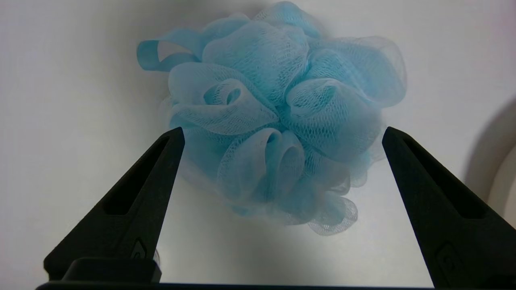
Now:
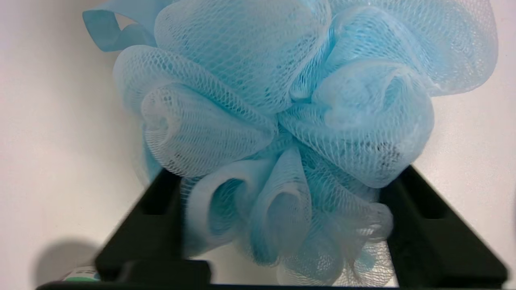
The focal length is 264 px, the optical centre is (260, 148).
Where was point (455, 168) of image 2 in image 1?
hidden
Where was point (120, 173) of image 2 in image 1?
hidden
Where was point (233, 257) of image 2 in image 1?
[238, 233]
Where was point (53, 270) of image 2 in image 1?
hidden
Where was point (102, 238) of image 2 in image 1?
hidden
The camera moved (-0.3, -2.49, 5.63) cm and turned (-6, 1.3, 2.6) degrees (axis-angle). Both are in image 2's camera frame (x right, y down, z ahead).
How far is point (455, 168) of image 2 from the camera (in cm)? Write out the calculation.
In image 1: hidden, so can't triangulate
Estimated depth ≈ 18.4 cm
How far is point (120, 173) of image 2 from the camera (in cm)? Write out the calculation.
In image 1: hidden, so can't triangulate
Estimated depth ≈ 18.0 cm
